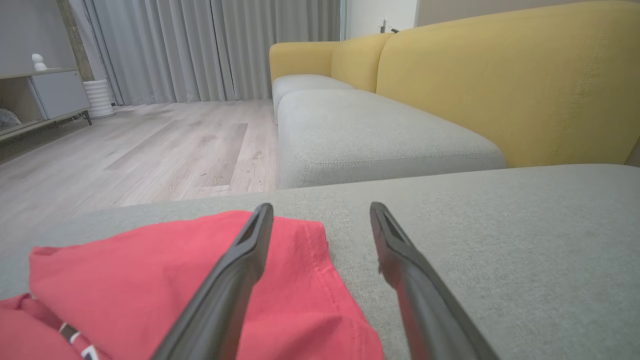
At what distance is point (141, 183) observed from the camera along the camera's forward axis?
3.778ft

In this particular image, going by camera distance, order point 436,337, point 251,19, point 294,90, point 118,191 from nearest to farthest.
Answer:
point 436,337, point 118,191, point 294,90, point 251,19

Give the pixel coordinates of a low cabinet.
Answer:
(44, 95)

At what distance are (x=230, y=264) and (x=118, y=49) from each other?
3.90m

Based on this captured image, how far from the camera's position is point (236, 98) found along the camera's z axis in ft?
10.62

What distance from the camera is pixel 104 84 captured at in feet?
7.58

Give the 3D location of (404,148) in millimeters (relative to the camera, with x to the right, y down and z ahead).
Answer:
(196, -101, 572)

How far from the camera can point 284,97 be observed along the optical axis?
132.6cm

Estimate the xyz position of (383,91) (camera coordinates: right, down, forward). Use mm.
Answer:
(360, -576, 1396)

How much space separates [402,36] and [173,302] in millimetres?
1434

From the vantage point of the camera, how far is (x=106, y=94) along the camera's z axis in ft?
7.70

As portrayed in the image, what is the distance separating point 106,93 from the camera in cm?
234.7

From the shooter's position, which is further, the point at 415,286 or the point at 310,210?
the point at 310,210

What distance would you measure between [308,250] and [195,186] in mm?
1090

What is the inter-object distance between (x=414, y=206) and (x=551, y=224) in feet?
0.45

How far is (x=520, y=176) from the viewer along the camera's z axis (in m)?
0.37

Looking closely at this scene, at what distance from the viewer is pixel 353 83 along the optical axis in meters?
1.80

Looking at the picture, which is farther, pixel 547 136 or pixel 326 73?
pixel 326 73
